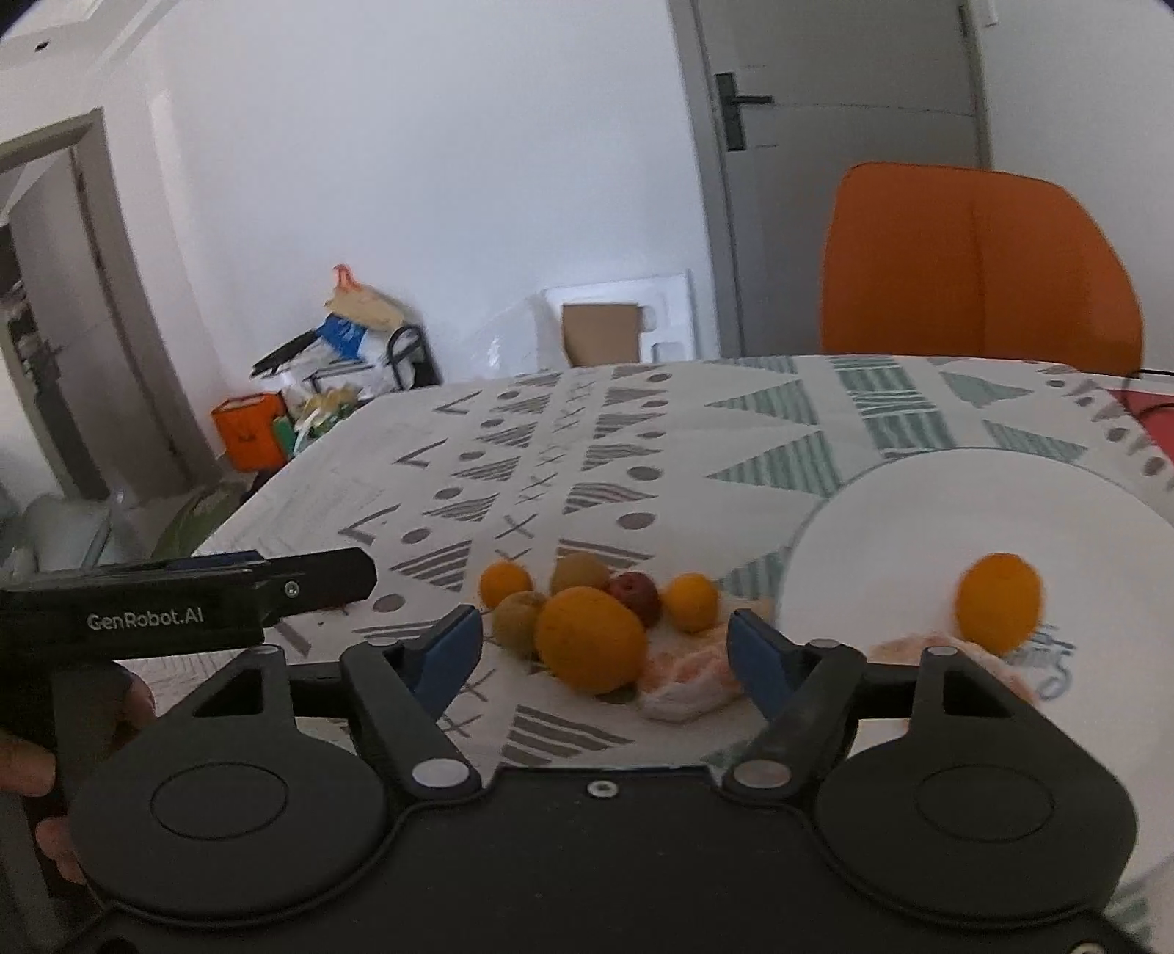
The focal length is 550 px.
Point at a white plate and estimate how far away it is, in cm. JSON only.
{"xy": [878, 561], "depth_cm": 19.8}
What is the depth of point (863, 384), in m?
0.361
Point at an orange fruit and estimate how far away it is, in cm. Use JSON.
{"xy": [1000, 591], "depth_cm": 15.8}
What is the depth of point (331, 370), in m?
1.705
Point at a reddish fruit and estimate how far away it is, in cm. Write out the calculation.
Pixel: (633, 591)
Opposite edges: (618, 575), (661, 614)
Size in the image = sqrt((661 - 618)^2 + (614 - 575)^2) = 58 px
Physical size ≈ 2.4 cm
Depth = focal length * physical size / size in the image = 550 * 2.4 / 58 = 22.8 cm
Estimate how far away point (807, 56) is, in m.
1.060
